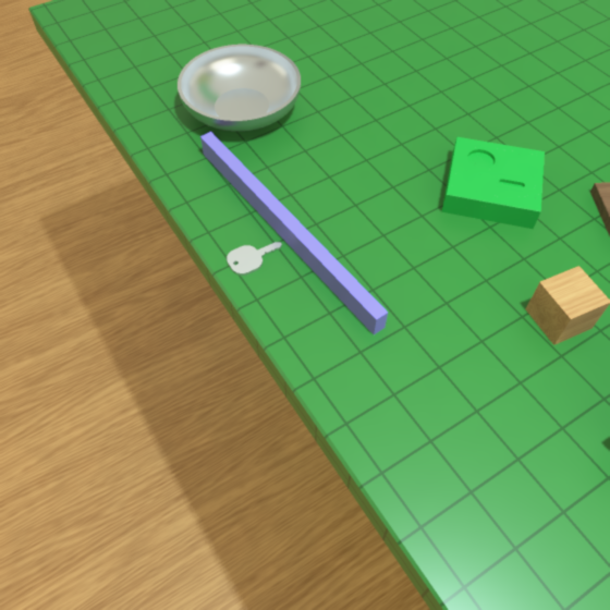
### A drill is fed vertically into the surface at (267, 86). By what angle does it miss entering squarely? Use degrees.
24

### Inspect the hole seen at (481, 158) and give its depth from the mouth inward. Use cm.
0.3

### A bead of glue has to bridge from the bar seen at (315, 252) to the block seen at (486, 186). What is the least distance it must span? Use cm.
11.0

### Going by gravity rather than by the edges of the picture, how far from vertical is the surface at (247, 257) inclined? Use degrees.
90

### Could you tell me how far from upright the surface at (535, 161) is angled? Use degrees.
90

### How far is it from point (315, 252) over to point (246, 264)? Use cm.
5.5

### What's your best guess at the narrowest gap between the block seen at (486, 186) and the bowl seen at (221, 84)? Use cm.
14.4

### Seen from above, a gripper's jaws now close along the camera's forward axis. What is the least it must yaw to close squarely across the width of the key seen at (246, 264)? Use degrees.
30

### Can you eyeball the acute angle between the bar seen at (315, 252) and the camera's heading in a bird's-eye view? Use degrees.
37

